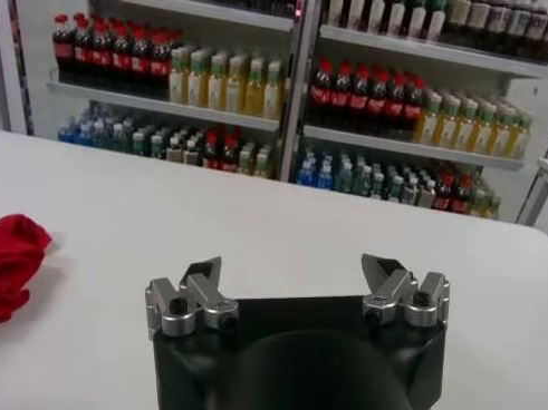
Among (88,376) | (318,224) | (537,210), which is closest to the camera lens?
(88,376)

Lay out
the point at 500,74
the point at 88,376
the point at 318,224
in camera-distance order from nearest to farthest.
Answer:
the point at 88,376 < the point at 318,224 < the point at 500,74

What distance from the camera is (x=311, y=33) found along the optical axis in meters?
1.224

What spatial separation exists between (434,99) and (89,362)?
55.37 inches

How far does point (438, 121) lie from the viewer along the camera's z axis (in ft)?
4.544

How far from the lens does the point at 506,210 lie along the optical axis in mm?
1755

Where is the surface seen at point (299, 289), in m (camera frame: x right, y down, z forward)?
(0.029, 0.092, 0.401)

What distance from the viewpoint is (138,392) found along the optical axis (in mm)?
272

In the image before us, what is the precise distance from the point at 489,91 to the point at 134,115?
1617 millimetres

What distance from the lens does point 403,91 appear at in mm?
1373

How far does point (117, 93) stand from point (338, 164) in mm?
903

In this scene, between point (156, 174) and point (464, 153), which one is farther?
point (464, 153)

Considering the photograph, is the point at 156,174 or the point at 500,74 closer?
the point at 156,174

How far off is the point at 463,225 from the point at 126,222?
0.523 metres

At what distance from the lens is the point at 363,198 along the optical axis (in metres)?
0.640

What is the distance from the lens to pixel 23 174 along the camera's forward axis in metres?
0.560

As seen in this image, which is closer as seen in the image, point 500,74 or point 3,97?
point 500,74

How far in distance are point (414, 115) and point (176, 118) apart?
3.398 feet

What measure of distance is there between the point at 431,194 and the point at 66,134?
4.881 feet

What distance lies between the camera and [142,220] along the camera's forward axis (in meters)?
0.487

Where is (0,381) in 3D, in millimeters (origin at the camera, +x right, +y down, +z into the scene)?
(-190, 123, 270)

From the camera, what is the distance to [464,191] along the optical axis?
146.3 centimetres

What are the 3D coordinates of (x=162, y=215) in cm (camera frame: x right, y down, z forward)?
(-14.8, 1.4, 50.5)
